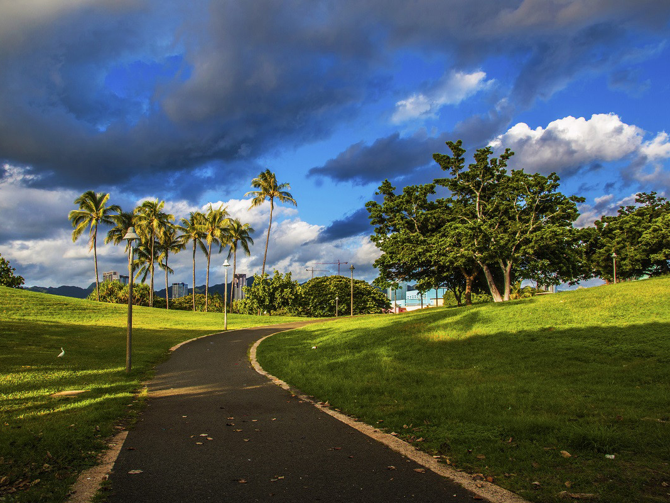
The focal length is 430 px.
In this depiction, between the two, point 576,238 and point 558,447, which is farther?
point 576,238

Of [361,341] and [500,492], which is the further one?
[361,341]

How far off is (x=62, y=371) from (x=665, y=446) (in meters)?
13.5

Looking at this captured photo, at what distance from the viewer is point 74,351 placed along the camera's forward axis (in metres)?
16.6

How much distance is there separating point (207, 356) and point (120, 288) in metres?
56.6

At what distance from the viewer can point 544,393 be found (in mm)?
8376

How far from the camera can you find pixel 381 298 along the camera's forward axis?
252 ft

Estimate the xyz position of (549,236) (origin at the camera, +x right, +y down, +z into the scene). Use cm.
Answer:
(1483, -101, 3011)

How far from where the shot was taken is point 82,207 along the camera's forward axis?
4862cm

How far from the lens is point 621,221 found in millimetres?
43471

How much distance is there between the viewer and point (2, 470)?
4507 millimetres

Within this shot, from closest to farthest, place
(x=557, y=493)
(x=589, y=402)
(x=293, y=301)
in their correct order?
(x=557, y=493) → (x=589, y=402) → (x=293, y=301)

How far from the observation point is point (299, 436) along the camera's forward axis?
20.4 feet

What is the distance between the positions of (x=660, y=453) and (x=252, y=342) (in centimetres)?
1861

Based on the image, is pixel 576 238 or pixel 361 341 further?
pixel 576 238

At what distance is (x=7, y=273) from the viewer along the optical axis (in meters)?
63.0

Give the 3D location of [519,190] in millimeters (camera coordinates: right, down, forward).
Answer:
(14178, -4700, 33402)

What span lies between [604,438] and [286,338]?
1809 centimetres

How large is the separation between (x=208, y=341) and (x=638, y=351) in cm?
1800

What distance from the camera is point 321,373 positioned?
1186 cm

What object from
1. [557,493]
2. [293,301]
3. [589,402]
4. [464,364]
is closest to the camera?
[557,493]

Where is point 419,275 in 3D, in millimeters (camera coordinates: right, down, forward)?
(7373, 2124, 37539)

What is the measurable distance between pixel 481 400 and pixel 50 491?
6778 millimetres
